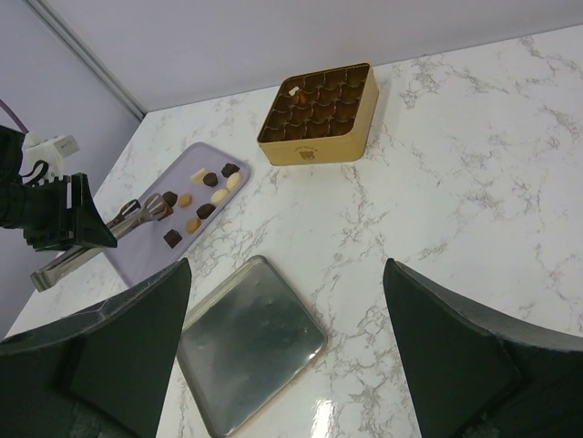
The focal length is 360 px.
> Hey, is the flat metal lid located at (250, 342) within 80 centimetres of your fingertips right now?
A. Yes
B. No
A. Yes
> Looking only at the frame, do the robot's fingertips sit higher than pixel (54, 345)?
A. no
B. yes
B. yes
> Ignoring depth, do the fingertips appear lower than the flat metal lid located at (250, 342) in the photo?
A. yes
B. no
B. no
